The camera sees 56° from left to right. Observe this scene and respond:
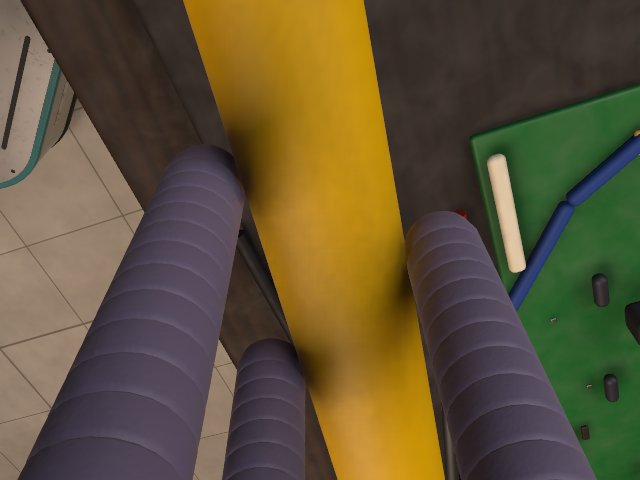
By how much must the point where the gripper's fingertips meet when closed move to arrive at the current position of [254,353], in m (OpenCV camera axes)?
(-0.013, 0.024, 0.002)

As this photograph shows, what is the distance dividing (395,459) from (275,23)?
0.348ft

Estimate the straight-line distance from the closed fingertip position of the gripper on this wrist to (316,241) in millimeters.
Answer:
29

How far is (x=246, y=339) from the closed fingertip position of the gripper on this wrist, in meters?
0.756

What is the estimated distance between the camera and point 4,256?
1.675 meters

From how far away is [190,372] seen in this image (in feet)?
0.231

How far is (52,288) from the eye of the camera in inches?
68.43

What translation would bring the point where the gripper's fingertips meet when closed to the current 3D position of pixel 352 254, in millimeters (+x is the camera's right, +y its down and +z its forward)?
(9, -1, -26)

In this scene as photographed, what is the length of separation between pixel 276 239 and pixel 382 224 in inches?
0.82

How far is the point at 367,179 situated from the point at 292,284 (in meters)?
0.027

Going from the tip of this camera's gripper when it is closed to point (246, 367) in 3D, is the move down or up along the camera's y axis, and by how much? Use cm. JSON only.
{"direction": "down", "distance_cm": 2.6}

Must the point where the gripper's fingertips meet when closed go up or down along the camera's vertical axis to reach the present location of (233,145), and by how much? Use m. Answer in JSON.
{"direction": "up", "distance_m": 0.021}

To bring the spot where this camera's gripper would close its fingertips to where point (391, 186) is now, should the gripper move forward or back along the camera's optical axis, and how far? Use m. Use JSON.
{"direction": "back", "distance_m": 0.024}

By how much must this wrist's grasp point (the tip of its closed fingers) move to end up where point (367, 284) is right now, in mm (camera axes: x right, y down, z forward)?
(13, 5, -22)

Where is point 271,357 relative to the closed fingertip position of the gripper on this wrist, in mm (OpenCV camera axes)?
(-8, 24, 0)

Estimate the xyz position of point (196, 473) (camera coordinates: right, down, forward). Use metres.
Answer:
(-0.457, 0.865, 2.213)

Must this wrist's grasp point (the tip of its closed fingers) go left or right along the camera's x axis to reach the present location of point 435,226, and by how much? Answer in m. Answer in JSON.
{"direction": "right", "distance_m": 0.027}

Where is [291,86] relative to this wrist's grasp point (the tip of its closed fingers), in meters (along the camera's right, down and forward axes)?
(-0.001, -0.028, -0.045)

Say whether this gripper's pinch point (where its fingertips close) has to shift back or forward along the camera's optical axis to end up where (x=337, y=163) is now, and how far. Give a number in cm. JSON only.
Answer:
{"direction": "back", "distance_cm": 3.6}

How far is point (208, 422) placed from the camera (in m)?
2.060
